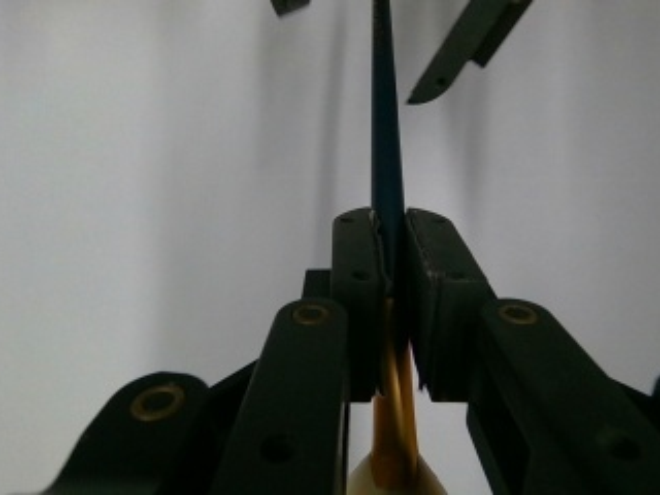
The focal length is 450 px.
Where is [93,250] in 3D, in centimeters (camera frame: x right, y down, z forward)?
(-10.6, 0.1, 20.8)

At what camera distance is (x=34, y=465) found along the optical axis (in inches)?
8.20

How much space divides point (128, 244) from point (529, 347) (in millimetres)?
185

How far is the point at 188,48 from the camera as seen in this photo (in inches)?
8.06

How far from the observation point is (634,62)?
175mm

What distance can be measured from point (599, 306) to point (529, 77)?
9.9 centimetres

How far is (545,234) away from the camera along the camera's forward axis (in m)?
0.18

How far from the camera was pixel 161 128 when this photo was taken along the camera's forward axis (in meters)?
0.20

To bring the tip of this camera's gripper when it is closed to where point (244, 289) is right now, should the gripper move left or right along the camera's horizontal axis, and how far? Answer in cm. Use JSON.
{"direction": "left", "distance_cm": 5.4}

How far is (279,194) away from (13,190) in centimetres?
12.6

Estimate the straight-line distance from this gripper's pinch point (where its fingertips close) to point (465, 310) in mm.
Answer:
37

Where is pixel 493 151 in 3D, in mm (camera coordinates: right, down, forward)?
(68, -40, 182)

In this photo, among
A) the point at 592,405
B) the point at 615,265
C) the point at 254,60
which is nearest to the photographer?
the point at 592,405

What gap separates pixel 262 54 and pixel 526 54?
4.46 inches

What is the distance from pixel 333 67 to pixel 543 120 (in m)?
0.09

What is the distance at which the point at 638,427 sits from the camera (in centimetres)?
4.9

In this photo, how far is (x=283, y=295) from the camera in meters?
0.19

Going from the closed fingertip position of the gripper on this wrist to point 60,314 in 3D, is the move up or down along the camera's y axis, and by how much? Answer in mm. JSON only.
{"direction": "down", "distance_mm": 23}

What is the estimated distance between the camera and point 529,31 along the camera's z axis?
0.18 m

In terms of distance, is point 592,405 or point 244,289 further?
point 244,289

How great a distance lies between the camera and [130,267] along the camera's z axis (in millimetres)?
205

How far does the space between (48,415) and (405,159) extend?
0.20 m

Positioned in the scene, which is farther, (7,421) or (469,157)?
(7,421)

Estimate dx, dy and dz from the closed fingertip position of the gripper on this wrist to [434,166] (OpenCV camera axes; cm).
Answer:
(2.7, -4.2, 7.3)

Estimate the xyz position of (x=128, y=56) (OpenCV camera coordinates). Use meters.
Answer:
(-0.091, -0.087, 0.209)

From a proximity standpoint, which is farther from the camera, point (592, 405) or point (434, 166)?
point (434, 166)

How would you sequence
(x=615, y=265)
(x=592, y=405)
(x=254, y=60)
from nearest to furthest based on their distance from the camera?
(x=592, y=405)
(x=615, y=265)
(x=254, y=60)
